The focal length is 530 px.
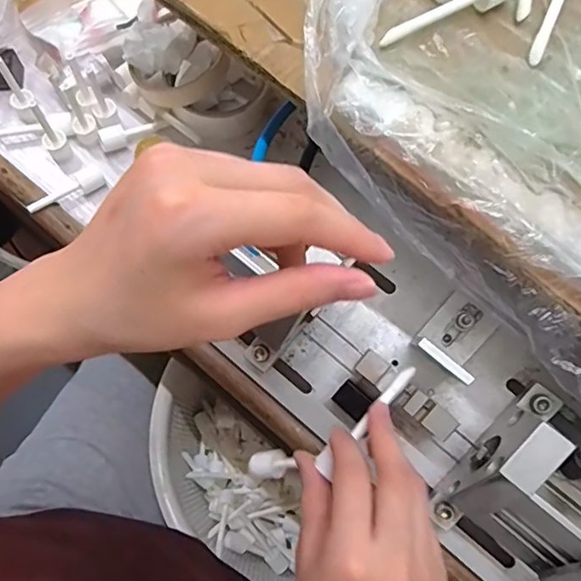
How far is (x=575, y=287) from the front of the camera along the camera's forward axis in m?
0.257

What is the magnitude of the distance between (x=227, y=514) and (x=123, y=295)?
452mm

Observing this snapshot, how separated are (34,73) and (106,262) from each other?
0.380 meters

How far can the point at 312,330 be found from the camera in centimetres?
37.1

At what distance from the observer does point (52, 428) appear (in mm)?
525

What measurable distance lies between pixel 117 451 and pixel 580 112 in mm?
467

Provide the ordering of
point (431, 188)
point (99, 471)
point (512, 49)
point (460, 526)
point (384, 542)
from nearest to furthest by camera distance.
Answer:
1. point (384, 542)
2. point (431, 188)
3. point (512, 49)
4. point (460, 526)
5. point (99, 471)

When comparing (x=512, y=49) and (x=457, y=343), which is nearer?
(x=512, y=49)

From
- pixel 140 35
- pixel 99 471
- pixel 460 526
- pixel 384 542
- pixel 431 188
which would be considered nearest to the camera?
pixel 384 542

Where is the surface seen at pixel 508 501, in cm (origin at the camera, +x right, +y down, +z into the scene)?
(11.9, 11.6, 29.1)

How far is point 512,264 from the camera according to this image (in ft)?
0.858

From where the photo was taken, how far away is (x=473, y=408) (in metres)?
0.352

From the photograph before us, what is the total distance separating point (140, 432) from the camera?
0.528 m

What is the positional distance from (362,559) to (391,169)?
0.192 m

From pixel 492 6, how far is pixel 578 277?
169 millimetres

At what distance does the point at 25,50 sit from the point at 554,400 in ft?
1.679

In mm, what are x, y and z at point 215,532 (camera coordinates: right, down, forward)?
(-79, 256, 540)

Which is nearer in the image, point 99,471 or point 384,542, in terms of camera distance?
point 384,542

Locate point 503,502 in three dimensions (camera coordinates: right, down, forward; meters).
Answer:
(0.118, 0.118, 0.294)

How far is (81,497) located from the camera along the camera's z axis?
464mm

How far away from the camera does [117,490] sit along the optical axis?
0.485 metres

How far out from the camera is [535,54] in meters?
0.308

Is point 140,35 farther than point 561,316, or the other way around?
point 140,35
